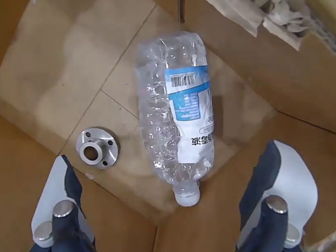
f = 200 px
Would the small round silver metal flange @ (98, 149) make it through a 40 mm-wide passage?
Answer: No.
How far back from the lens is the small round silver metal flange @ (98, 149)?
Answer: 24.4 cm.
